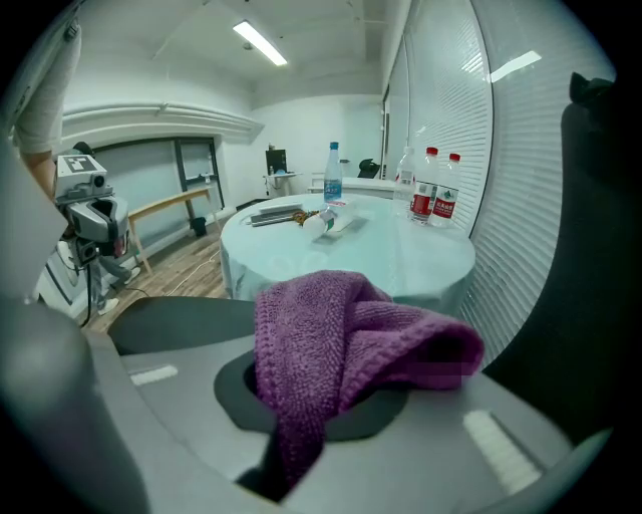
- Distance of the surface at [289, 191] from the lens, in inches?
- about 137.5 in
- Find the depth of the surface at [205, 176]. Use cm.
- about 282.7 cm
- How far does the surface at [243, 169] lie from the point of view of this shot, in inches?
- about 140.9 in
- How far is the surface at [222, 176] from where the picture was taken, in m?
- about 3.147 m
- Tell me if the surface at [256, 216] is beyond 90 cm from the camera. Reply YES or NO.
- NO
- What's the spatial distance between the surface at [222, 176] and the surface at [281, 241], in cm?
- about 403.2 cm
